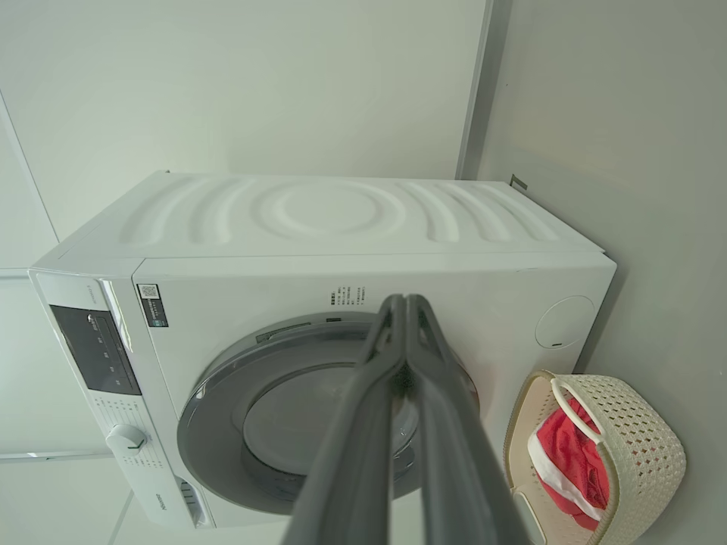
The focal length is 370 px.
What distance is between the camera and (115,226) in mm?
571

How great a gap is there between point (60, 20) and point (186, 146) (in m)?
0.337

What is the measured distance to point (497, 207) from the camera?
702mm

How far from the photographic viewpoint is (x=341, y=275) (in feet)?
1.576

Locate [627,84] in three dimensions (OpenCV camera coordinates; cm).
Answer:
(40.3, -29.0, 55.2)

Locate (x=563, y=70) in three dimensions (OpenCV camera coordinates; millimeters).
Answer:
(393, -399, 725)

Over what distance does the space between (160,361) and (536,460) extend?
0.587m

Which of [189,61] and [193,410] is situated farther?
[189,61]

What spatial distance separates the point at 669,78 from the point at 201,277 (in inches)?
26.00

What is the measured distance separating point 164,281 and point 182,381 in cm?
15.9

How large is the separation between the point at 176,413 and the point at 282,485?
23.5 centimetres

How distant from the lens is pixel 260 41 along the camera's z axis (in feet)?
2.817

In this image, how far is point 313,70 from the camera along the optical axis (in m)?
0.886

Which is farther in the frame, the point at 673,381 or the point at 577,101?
the point at 577,101

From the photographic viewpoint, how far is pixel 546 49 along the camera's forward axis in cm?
79.0

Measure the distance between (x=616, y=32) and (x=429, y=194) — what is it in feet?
1.308

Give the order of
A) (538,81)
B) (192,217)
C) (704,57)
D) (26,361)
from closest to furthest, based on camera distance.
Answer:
(704,57)
(192,217)
(538,81)
(26,361)

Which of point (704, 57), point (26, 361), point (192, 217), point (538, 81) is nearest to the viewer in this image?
point (704, 57)

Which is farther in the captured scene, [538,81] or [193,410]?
[538,81]

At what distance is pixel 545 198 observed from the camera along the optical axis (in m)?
0.774

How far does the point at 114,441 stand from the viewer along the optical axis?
0.582 m

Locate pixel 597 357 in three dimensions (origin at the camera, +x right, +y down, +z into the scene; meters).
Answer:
(0.388, 0.141, 0.580)

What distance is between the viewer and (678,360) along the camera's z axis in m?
0.430
